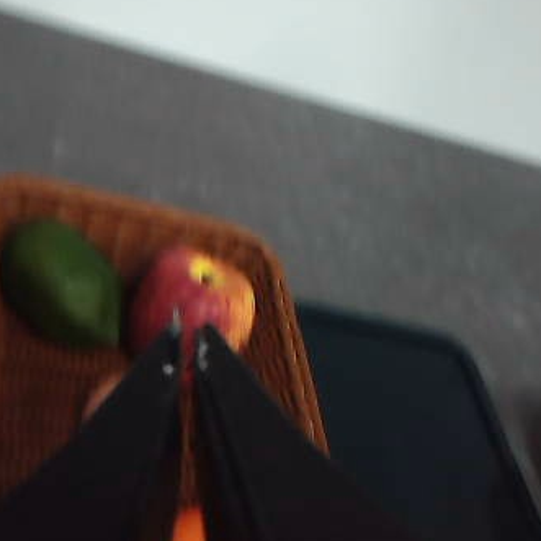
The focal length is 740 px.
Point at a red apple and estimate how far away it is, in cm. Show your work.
Location: (185, 281)
Edges: (138, 292), (252, 326)
Size in the image = sqrt((252 - 138)^2 + (326 - 292)^2) = 119 px
Real size: about 6.6 cm
Depth = focal length * real size / size in the image = 740 * 6.6 / 119 = 41.0 cm
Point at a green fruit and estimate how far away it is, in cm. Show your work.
Location: (59, 281)
Edges: (11, 235), (116, 340)
Size in the image = sqrt((116 - 11)^2 + (340 - 235)^2) = 148 px
Real size: about 8.3 cm
Depth = focal length * real size / size in the image = 740 * 8.3 / 148 = 41.5 cm
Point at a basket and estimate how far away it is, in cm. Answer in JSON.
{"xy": [7, 391], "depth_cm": 39.5}
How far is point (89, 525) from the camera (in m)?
0.072
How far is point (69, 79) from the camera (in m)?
0.667
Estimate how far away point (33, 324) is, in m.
0.412
